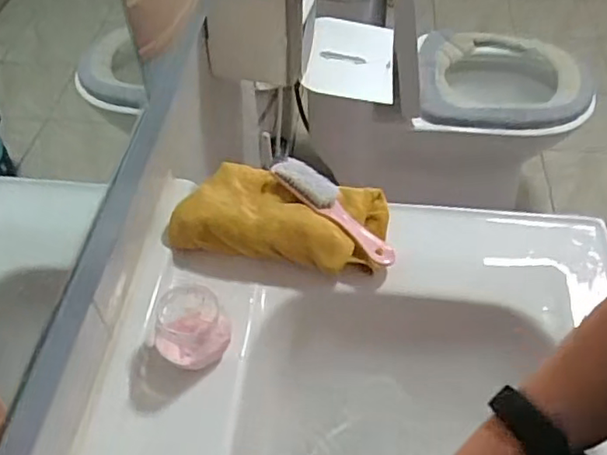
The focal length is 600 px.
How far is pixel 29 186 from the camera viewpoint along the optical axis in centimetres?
67.8

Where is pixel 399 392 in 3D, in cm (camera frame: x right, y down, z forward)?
(9.8, 17.0, 61.7)

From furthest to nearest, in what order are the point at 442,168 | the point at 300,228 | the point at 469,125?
the point at 442,168 > the point at 469,125 > the point at 300,228

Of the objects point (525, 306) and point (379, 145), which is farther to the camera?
point (379, 145)

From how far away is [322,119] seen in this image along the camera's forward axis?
4.184 feet

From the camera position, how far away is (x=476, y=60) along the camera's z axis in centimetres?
148.7

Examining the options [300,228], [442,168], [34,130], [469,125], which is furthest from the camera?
[34,130]

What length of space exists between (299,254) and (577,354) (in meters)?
0.270

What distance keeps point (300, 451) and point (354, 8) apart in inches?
32.43

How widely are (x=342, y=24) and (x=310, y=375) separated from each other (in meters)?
0.551

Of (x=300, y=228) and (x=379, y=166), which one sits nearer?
(x=300, y=228)

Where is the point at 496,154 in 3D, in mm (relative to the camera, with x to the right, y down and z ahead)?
(461, -174, 1438)

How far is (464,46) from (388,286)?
1063 mm

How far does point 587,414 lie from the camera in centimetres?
41.0

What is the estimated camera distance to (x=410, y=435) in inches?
24.18

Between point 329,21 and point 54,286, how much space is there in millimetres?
562

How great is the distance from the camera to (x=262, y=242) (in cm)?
59.2

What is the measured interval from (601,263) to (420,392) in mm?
222

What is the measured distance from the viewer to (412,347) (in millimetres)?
612

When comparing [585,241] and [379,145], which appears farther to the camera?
[379,145]

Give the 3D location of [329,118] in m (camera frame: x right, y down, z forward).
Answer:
(0.054, -0.231, 1.274)

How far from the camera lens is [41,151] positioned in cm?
161.9

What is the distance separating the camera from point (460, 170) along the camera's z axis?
146.4 centimetres
